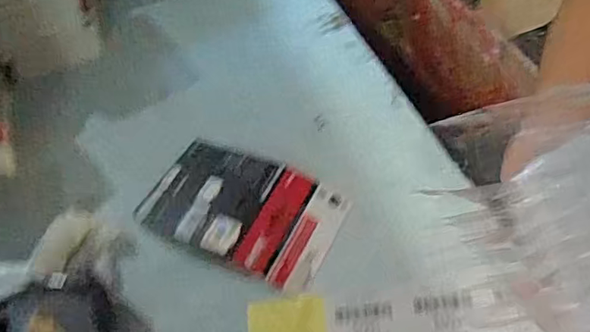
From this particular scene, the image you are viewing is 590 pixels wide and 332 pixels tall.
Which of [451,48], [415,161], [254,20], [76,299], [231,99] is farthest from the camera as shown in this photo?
[451,48]

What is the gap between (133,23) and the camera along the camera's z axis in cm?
67.6

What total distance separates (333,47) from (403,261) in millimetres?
270

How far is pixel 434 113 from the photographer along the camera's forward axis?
100.3 cm

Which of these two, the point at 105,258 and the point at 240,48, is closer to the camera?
the point at 105,258

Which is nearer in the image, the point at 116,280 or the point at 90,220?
the point at 116,280

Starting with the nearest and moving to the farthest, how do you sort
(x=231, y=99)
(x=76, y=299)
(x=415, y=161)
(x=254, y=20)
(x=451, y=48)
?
(x=76, y=299) → (x=415, y=161) → (x=231, y=99) → (x=254, y=20) → (x=451, y=48)

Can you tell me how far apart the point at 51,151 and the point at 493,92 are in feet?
1.809

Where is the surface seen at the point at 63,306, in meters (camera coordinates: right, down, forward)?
(-0.176, 0.107, 0.428)

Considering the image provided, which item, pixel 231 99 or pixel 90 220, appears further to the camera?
pixel 231 99

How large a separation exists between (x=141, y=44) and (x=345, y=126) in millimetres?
269

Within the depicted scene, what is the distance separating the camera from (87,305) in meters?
0.436

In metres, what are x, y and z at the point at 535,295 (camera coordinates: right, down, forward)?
(0.172, 0.093, 0.402)

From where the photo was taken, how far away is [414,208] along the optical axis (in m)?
0.479

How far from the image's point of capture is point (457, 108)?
2.956 feet

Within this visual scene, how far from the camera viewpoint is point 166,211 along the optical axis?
49.8cm

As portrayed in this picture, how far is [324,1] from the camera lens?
66.1cm

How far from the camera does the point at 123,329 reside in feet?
1.414

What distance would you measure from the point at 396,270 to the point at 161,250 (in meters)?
0.195

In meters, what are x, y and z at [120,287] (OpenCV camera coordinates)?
(-0.142, 0.099, 0.458)

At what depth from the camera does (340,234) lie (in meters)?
0.470

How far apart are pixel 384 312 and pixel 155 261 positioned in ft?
0.631

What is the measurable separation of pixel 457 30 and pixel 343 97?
1.006 feet
